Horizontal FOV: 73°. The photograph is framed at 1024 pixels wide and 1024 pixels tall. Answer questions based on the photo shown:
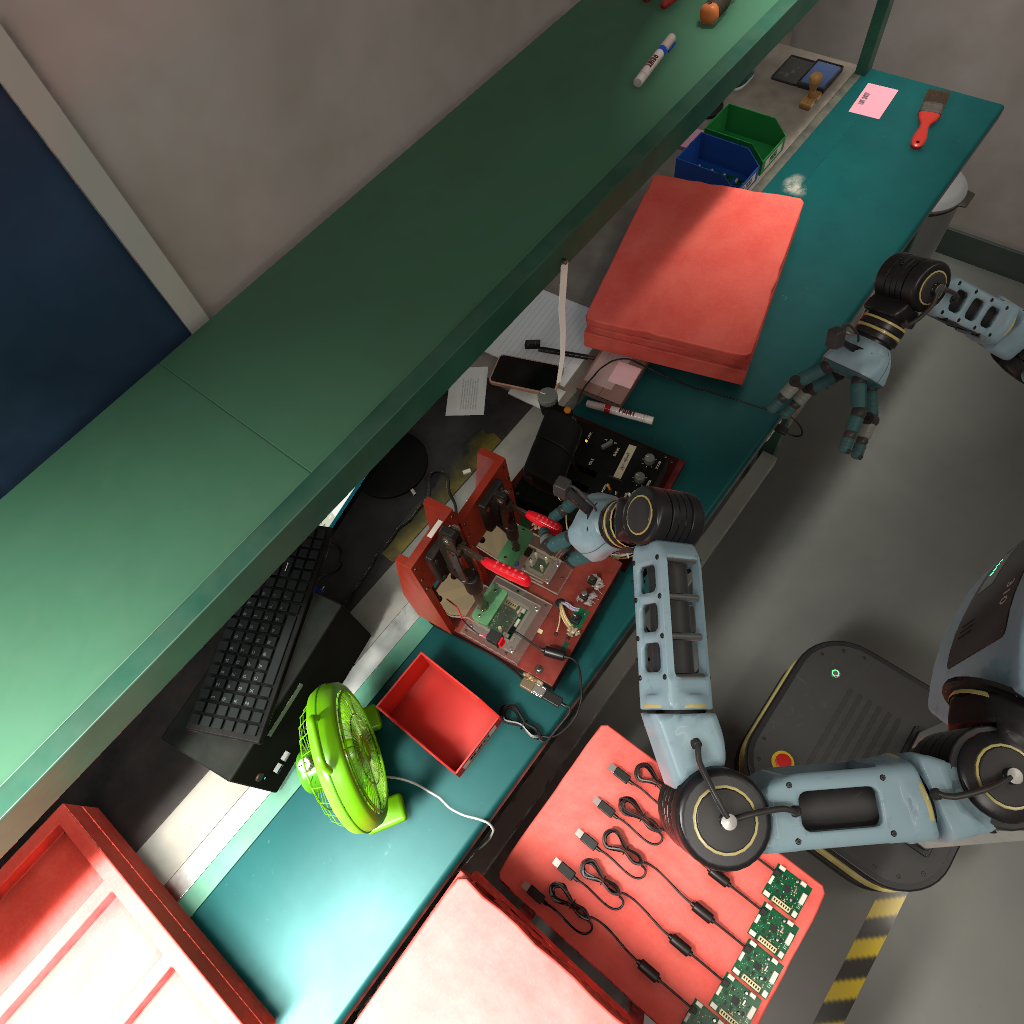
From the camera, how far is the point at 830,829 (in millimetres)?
656

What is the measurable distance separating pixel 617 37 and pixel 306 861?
147.8cm

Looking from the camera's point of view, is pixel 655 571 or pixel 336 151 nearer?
pixel 655 571

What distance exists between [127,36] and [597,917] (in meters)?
1.389

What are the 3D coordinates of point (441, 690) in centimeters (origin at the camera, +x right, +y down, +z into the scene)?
(-11.8, 29.9, 114.9)

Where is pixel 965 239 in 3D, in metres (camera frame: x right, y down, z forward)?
(1.542, -0.927, 2.336)

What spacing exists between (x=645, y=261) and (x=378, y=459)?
814mm

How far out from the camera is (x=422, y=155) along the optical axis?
3.705 feet

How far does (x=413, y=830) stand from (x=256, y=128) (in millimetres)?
1043

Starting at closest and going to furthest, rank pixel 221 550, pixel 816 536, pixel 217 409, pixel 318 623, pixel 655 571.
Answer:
pixel 655 571 → pixel 221 550 → pixel 217 409 → pixel 318 623 → pixel 816 536

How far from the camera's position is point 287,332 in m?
0.978

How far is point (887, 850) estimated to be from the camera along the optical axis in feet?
4.601

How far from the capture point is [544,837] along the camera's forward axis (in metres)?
1.209

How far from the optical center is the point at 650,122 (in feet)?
3.610

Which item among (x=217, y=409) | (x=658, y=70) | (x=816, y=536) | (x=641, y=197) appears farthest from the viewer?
(x=816, y=536)

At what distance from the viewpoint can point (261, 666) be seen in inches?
39.90

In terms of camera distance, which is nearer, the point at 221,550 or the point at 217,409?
the point at 221,550

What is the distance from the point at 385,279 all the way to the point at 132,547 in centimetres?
50.2

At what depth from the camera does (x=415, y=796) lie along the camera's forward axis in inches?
42.48

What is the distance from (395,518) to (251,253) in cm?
51.9

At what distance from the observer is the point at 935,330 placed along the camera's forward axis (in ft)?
7.474

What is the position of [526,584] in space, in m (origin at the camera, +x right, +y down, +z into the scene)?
(0.018, 0.088, 0.834)

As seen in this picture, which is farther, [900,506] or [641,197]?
[900,506]
